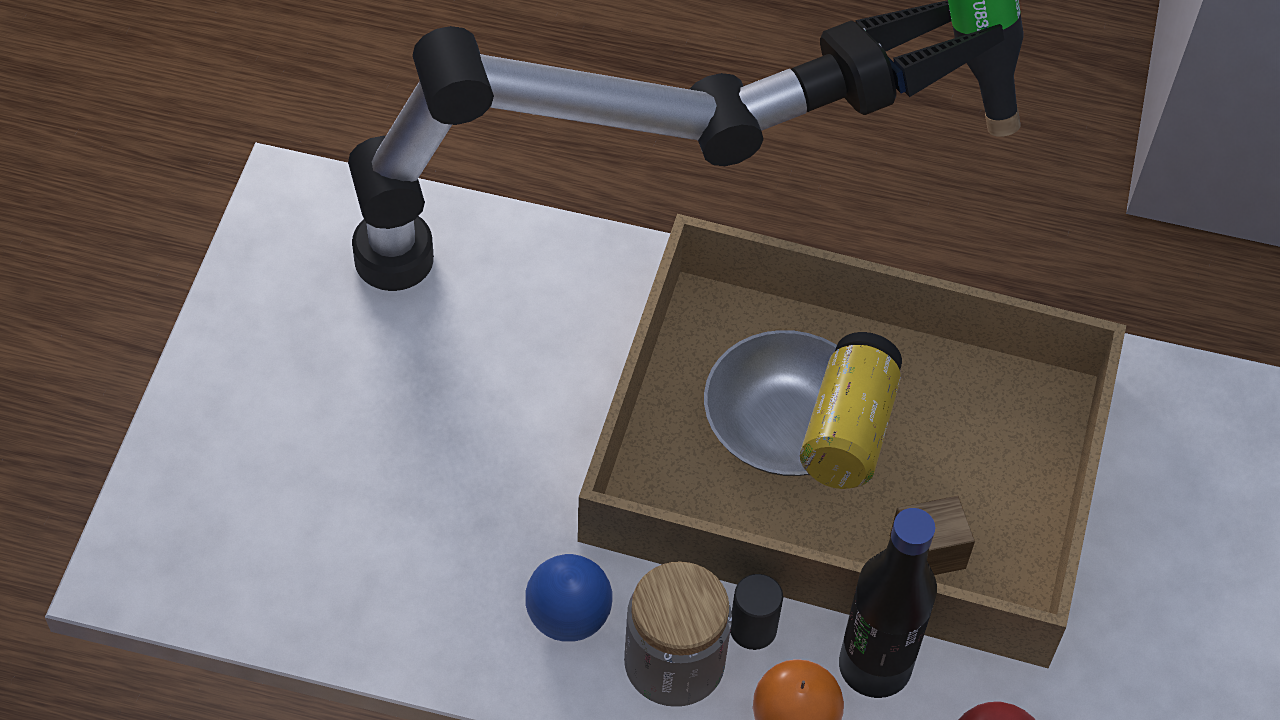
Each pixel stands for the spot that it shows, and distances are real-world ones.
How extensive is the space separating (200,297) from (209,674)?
833 millimetres

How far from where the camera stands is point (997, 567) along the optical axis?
1.841m

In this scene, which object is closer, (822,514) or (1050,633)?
(1050,633)

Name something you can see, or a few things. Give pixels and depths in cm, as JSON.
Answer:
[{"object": "bottle", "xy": [993, 59], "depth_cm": 193.7}]

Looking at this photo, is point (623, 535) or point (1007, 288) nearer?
point (623, 535)

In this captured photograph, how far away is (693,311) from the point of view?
1.973 metres

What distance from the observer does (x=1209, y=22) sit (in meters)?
2.754

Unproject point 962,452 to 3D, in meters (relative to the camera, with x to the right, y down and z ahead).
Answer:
(0.278, 0.080, 1.901)

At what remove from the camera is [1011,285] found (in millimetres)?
3022

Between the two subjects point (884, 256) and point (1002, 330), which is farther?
point (884, 256)

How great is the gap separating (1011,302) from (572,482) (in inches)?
16.08

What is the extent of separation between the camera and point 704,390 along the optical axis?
1927 millimetres

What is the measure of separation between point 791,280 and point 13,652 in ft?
3.999

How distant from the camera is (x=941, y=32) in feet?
10.731

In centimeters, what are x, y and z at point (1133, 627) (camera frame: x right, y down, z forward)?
(40.7, 22.0, 181.8)

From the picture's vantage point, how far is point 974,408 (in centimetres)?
192.6

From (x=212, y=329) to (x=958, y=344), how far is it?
2.169ft

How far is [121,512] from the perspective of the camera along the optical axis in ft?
6.053
